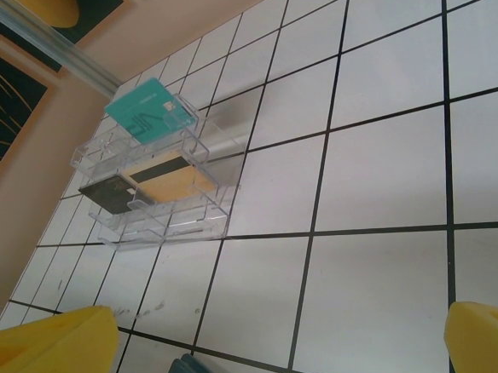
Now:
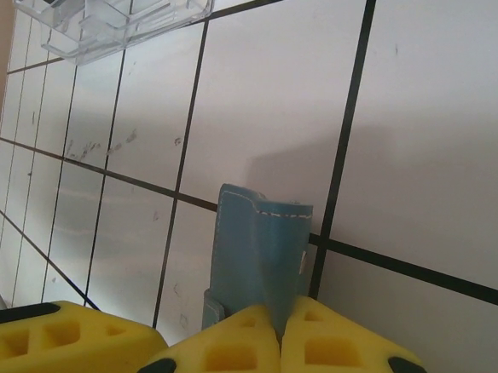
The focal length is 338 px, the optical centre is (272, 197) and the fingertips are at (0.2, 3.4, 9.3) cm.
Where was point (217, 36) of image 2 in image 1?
[229, 250]
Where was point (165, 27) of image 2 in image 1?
[193, 239]
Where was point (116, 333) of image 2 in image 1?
out of view
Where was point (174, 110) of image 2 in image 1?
[195, 290]
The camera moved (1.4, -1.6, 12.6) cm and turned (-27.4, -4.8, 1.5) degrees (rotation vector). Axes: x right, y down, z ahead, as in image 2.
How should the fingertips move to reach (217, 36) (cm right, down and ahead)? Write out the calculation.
In image 1: (229, 250)
Lens distortion: small
Corrected for the turn = (229, 250) rotated by (27.4, 4.8, -1.5) degrees = (256, 85)
Parallax in y = 85 - 36 = 49 px
Pixels from centre = 85 - 197 = -112 px
Depth = (focal length × move down - pixels from centre × move ahead) / parallax = (338 × (-1.6) - (-112) × 12.6) / 49 = (-540.8 - (-1411.2)) / 49 = 870.4 / 49 = 17.8 cm
Right of the camera = (x - centre x) × depth / focal length = (217 - 272) × 17.8 / 338 = -2.9 cm
Down from the camera = (y - centre y) × depth / focal length = (36 - 197) × 17.8 / 338 = -8.5 cm
From the fingertips = (right, down, depth) - fingertips = (-2.9, -8.5, 17.8) - (0.2, 3.4, 9.3) = (-3.1, -11.9, 8.5) cm
If I closed now, would that point be between the fingertips? no
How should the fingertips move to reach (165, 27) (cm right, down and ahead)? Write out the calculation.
In image 1: (193, 239)
Lens distortion: small
Corrected for the turn = (193, 239) rotated by (27.4, 4.8, -1.5) degrees = (218, 74)
Parallax in x = 218 - 165 = 53 px
Pixels from centre = 218 - 272 = -54 px
Depth = (focal length × move right - pixels from centre × move ahead) / parallax = (338 × 1.4 - (-54) × 12.6) / 53 = (473.2 - (-680.4)) / 53 = 1153.6 / 53 = 21.8 cm
Right of the camera ≈ -7.0 cm
Down from the camera ≈ -11.2 cm
From the fingertips = (right, down, depth) - fingertips = (-7.0, -11.2, 21.8) - (0.2, 3.4, 9.3) = (-7.2, -14.6, 12.5) cm
If I closed now, would that point be between the fingertips? no
